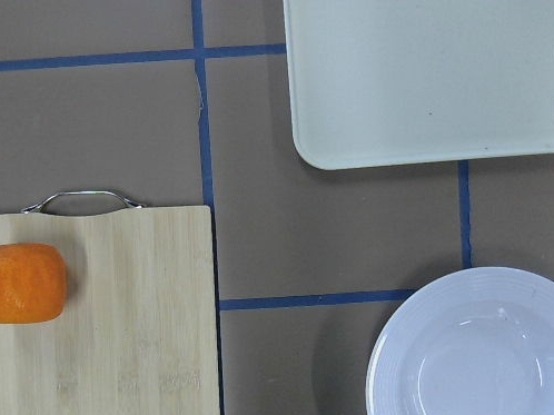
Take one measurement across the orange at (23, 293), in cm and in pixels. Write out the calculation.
Physical span ≈ 6.6 cm
Opposite edges: (23, 243), (23, 323)
Span in the image = 323 − 243 = 80 px
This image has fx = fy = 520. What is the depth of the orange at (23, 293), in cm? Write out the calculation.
Distance from the camera = focal length × physical span ÷ span in the image = 520 × 6.6 ÷ 80 = 42.9 cm
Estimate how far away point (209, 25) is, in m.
0.489
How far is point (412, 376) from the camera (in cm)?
47.7
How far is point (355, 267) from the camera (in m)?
0.488
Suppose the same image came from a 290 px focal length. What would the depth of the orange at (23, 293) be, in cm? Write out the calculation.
Distance from the camera = focal length × physical span ÷ span in the image = 290 × 6.6 ÷ 80 = 23.9 cm
